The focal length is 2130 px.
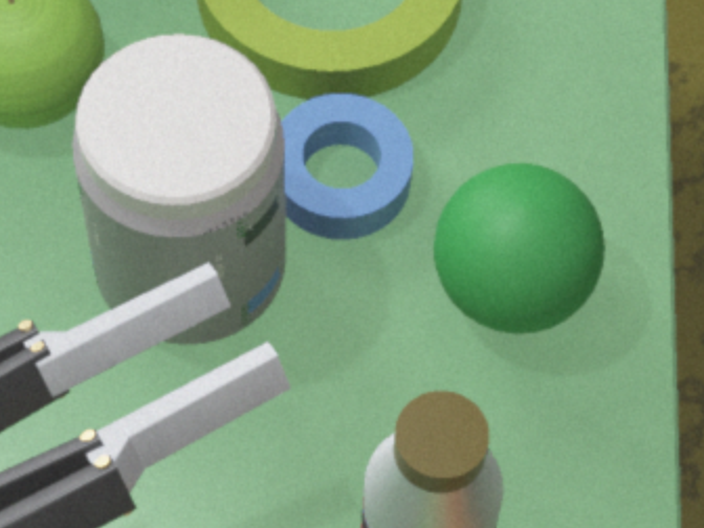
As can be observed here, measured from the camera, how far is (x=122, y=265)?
79.0 centimetres

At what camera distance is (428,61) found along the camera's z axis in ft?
2.960

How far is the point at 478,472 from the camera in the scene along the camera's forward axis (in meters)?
0.674

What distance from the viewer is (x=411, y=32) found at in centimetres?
88.5

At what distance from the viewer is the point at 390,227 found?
0.869m

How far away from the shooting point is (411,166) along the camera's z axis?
33.88 inches
